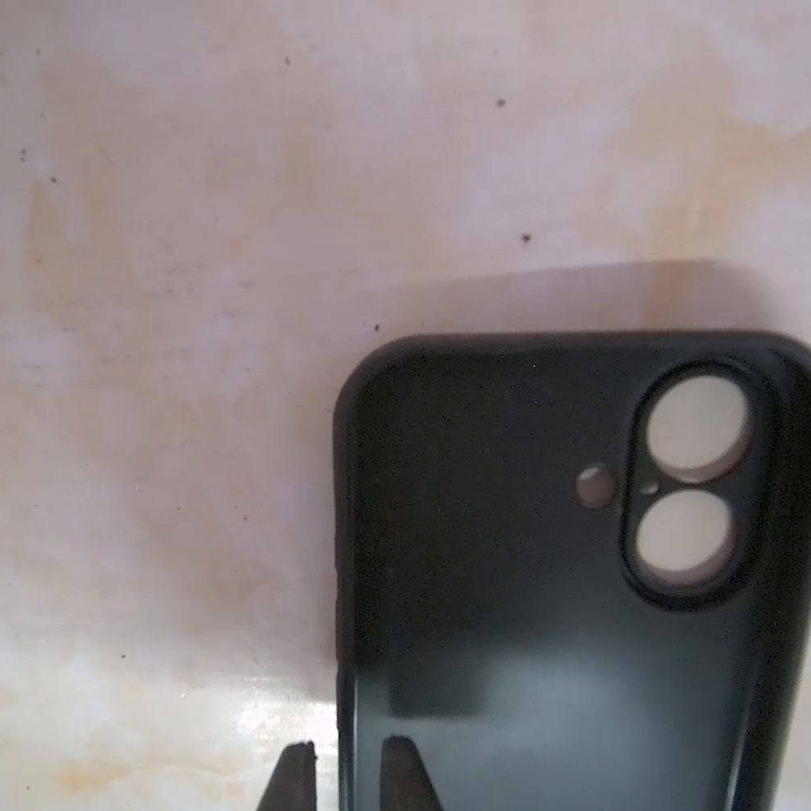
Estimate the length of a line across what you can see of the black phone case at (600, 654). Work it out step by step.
True span ≈ 8.0 cm
Opposite edges: (340, 654), (801, 654)
Span in the image = 801 - 340 = 461 px
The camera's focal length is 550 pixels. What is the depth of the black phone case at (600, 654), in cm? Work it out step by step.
Distance = focal length × true span / span in the image = 550 × 8.0 / 461 = 9.5 cm
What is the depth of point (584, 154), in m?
0.085
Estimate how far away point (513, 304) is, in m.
0.090
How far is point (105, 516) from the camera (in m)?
0.106
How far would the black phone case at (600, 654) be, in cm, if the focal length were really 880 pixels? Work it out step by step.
Distance = focal length × true span / span in the image = 880 × 8.0 / 461 = 15.3 cm
